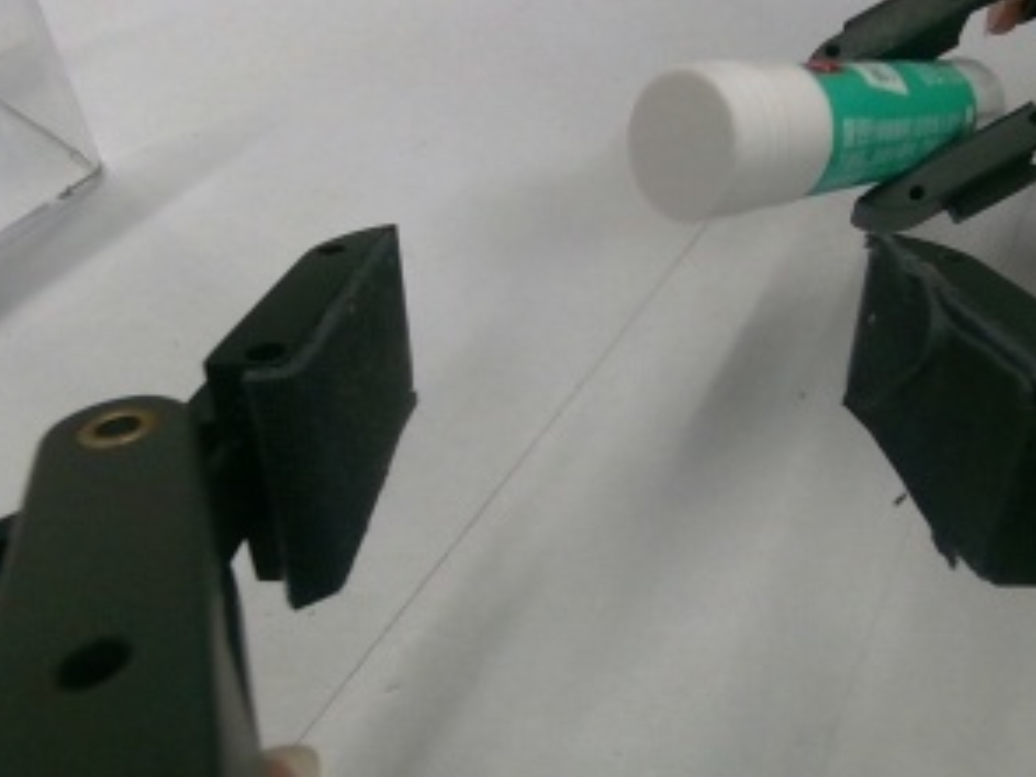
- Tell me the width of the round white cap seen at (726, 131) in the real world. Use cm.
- 2.4 cm or so.
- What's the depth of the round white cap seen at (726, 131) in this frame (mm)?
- The depth is 122 mm.
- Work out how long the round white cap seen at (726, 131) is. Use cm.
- That's around 3.5 cm.
